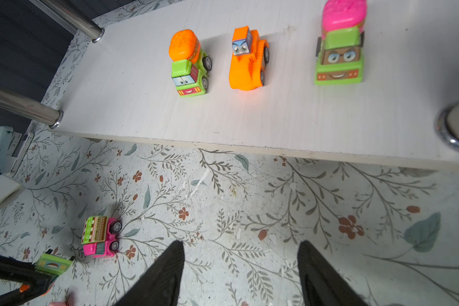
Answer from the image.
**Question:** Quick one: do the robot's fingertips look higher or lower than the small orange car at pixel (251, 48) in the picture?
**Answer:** The robot's fingertips are lower in the picture.

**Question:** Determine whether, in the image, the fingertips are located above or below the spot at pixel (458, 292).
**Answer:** The fingertips appear above the spot at pixel (458, 292) in the image.

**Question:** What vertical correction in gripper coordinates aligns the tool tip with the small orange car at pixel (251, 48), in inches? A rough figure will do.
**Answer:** Shift 4 inches up.

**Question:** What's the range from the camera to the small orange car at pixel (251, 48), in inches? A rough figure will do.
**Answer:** Roughly 6 inches from the viewpoint.

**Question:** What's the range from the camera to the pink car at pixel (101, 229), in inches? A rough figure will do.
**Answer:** Roughly 9 inches from the viewpoint.

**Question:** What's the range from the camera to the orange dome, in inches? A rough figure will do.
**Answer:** Roughly 6 inches from the viewpoint.

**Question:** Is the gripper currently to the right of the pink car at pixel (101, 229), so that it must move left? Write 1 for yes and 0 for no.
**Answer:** 1

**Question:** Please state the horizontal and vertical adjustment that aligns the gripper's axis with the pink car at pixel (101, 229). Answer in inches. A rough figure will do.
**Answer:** The gripper should go 7 inches left and 4 inches down.

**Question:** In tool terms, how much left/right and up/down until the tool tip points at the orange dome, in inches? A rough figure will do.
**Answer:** You'd go 2 inches left and 4 inches up.

